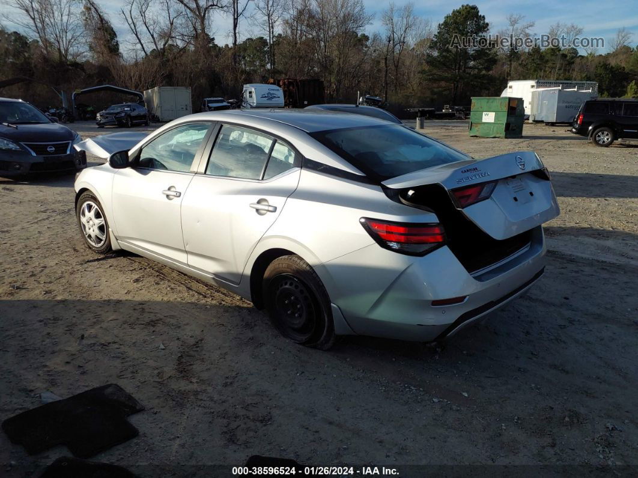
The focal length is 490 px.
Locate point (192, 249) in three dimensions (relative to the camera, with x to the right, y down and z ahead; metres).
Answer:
(-1.07, 0.09, 4.17)

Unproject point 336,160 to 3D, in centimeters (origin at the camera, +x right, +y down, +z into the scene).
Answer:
(12, -54, 340)

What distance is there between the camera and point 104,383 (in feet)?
10.5

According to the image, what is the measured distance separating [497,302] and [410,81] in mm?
68624

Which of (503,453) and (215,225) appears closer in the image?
(503,453)

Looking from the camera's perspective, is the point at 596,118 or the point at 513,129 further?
the point at 513,129

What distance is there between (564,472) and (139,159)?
13.8ft

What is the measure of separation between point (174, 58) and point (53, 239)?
53.2 m

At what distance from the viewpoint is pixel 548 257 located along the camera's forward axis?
567cm

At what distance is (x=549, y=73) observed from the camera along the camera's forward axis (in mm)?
65250

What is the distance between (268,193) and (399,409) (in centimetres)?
171

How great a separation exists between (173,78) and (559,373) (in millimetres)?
53178

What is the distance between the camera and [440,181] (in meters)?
2.92

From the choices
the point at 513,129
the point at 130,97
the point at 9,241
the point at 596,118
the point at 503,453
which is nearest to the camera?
the point at 503,453

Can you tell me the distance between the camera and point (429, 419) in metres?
2.88

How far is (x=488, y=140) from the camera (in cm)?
2175

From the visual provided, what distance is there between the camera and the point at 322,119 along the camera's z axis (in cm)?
409

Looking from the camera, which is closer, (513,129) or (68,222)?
(68,222)

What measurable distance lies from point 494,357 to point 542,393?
1.61 ft

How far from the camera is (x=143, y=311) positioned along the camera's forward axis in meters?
4.27

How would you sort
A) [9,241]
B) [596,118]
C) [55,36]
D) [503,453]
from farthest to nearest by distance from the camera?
[55,36] > [596,118] > [9,241] > [503,453]

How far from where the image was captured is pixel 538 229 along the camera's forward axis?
12.7 feet

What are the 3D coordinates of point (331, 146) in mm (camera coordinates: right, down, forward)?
(88, -662, 3527)
